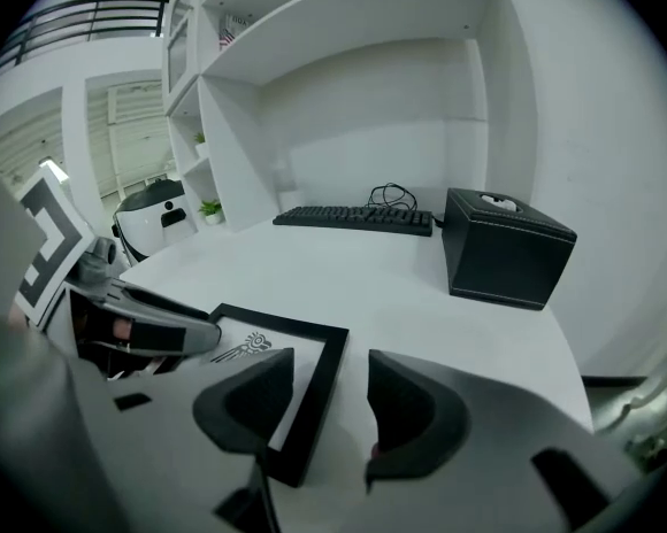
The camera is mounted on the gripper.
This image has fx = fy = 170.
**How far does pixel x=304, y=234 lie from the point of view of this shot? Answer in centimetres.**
40.0 centimetres.

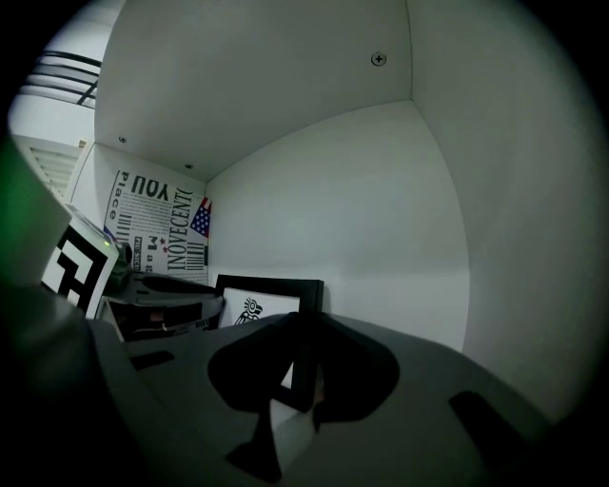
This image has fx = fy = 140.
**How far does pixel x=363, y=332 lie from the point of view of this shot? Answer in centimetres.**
7.1 centimetres.

